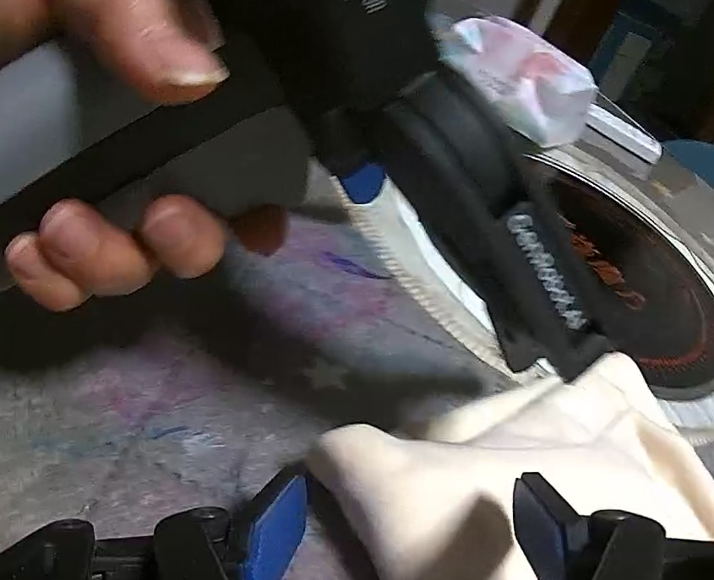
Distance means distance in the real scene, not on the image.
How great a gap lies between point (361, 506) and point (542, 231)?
0.09 m

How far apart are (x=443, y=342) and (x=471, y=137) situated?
14.1cm

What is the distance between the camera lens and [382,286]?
26.9 centimetres

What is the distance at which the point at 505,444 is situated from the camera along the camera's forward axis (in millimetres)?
191

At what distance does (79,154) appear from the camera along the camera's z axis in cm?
12.8

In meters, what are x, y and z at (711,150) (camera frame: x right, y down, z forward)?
(0.833, -0.346, 1.294)

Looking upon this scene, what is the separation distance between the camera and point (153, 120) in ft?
0.43

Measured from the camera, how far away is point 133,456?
0.17 metres

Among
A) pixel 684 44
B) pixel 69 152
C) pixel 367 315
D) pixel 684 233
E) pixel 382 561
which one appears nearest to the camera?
pixel 69 152

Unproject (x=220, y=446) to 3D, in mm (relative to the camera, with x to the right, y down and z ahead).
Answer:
(-42, 47, 183)

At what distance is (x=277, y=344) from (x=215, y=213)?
2.97 inches

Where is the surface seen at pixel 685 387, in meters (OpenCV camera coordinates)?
(0.175, 0.050, 0.300)

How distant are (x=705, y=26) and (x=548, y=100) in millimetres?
3630

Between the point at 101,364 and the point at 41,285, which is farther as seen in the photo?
the point at 101,364

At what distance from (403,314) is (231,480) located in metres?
0.11

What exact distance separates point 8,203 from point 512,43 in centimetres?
42.4

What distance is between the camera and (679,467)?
20.2 centimetres

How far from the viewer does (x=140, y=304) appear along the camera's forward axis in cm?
21.4

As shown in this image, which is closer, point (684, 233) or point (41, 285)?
point (41, 285)

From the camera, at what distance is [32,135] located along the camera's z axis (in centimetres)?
11.5

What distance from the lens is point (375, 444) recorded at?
0.569 ft

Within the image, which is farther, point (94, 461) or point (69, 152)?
point (94, 461)

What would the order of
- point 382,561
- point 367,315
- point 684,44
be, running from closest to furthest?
1. point 382,561
2. point 367,315
3. point 684,44
